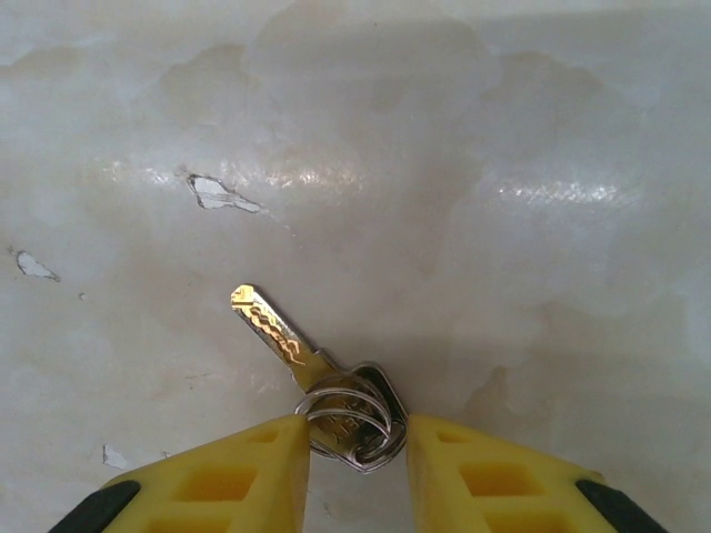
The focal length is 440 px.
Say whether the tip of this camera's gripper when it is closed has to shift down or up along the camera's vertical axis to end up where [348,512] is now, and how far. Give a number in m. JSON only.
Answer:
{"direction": "down", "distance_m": 0.026}

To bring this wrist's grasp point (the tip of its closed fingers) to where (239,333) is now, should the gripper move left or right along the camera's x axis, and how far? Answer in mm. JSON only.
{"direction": "left", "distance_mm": 28}

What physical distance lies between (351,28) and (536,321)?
0.231 feet

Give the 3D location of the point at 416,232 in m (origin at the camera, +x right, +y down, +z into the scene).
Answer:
(0.013, -0.008, 0.092)

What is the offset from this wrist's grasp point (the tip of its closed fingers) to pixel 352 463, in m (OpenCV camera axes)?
(-0.001, 0.010, 0.009)

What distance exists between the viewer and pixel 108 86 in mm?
94

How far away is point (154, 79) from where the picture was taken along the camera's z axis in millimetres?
92

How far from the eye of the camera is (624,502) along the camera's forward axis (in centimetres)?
5.9

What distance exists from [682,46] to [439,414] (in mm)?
86

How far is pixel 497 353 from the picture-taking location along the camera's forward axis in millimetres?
95

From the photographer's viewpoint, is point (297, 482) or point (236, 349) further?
point (236, 349)

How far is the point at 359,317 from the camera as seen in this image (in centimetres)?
9.7

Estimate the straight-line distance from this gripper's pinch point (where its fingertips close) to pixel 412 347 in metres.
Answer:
0.022

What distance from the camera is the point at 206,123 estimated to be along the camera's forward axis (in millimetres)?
93

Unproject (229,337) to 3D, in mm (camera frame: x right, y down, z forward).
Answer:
(-30, 16, 103)

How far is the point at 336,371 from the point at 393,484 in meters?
0.033

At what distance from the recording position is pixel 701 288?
3.39 inches

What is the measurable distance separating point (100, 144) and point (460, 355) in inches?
3.66

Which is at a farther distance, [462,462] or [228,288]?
[228,288]

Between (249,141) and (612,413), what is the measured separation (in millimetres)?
98

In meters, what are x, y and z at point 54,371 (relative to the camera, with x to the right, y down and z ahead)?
(-0.078, 0.026, 0.113)

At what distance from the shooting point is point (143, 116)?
94mm

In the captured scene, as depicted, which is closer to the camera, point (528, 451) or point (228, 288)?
point (528, 451)

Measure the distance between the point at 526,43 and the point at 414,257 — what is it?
0.149 feet

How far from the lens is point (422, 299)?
0.095 meters
